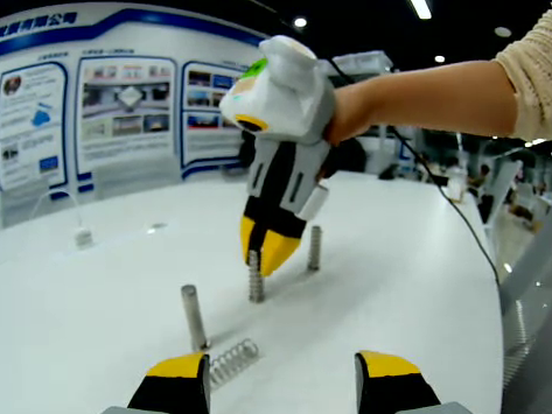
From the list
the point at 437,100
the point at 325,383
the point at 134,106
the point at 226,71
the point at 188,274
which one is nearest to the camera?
the point at 325,383

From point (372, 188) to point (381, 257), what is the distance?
29.30 inches

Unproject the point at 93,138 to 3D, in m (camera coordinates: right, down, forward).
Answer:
(-1.481, -0.622, 1.579)

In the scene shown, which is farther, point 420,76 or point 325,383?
point 420,76

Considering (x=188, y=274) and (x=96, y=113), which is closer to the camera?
(x=188, y=274)

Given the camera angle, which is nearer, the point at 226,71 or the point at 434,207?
the point at 434,207

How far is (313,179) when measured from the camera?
197mm

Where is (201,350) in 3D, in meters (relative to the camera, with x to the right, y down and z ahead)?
(-0.061, 0.114, 0.169)

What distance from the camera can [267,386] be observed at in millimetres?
138

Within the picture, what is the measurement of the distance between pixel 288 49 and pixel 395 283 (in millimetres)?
275

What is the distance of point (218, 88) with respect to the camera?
238.3 cm

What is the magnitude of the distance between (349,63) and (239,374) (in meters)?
2.791

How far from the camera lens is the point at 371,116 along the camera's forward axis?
217 mm

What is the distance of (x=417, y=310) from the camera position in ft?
0.701

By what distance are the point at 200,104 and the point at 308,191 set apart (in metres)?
2.446

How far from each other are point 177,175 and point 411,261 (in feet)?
3.546

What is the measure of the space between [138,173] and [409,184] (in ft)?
4.586

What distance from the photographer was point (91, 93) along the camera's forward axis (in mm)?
1466

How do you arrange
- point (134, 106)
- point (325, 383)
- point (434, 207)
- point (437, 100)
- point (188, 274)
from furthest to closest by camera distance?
point (134, 106) → point (434, 207) → point (188, 274) → point (437, 100) → point (325, 383)

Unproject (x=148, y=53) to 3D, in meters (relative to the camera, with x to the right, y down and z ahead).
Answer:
(-1.149, -1.466, 1.740)

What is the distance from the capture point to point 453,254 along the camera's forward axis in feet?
1.157

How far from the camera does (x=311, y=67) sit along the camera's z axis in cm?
15.8

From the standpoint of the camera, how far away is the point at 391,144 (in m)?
2.419
